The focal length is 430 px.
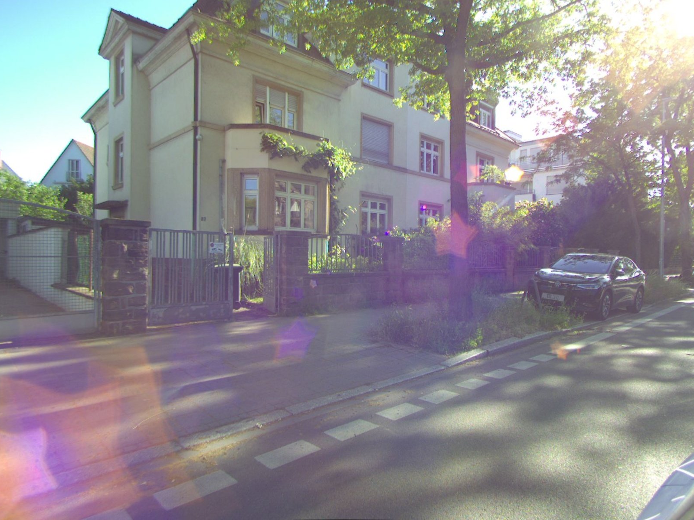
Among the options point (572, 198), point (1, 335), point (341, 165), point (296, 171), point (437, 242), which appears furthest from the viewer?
point (572, 198)

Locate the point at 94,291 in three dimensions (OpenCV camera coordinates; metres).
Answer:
(-4.64, 0.56, 7.89)

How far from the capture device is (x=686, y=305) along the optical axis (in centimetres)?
1368

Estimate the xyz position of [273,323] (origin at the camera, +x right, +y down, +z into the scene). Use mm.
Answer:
(-1392, 1151, 8147)

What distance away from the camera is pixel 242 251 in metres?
12.1

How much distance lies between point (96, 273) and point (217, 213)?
6.79m

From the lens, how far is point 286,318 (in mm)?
8666

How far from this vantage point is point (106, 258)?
6923 mm

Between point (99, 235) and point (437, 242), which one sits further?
point (437, 242)

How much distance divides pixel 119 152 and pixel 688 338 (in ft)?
61.6

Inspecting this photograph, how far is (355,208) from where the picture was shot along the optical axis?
17.7 m

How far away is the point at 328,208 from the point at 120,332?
938 cm

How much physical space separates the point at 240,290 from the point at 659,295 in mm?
14010

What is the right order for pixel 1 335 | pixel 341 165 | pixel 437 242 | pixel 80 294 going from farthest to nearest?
pixel 341 165 > pixel 437 242 > pixel 80 294 > pixel 1 335

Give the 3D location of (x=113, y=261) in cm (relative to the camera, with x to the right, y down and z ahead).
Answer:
(-373, 3, 687)

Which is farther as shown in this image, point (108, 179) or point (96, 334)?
point (108, 179)

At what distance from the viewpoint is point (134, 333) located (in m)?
7.01

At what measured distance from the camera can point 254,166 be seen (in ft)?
43.5

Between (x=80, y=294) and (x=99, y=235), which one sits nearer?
(x=99, y=235)

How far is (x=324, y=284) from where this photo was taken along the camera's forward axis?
9.91 meters

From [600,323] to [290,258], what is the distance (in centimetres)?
733

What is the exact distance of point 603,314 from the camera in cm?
1068

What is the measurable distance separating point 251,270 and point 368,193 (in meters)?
7.83
